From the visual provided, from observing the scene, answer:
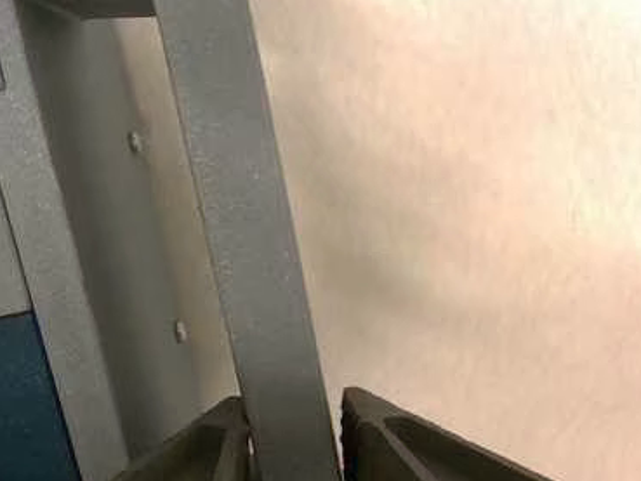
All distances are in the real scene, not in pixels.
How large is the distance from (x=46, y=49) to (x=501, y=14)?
4.97 inches

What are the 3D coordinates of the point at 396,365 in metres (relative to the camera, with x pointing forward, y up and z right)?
(0.216, -0.037, 0.022)

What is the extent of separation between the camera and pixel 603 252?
0.212 m

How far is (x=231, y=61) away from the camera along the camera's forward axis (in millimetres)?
115

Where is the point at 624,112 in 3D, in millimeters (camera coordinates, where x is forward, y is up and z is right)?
(205, 34, 80)

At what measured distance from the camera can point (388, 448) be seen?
10.7 centimetres

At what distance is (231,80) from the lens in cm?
11.6

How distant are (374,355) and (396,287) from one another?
21 mm

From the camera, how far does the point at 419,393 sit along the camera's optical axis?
0.218 meters

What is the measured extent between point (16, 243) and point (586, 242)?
15.5 cm

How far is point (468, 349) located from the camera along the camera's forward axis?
21.6cm

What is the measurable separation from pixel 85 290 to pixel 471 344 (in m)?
0.129

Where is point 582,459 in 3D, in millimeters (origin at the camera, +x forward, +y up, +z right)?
(222, -65, 77)

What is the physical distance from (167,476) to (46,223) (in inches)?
1.86

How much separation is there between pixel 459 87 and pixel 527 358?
0.079 m

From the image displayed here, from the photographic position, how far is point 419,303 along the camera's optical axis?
213 millimetres

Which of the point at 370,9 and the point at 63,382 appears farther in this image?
the point at 370,9

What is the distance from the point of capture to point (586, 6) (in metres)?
0.201

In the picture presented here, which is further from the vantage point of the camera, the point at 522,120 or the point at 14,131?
the point at 522,120

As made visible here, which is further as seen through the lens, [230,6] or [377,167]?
[377,167]

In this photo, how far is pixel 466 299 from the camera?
0.213m
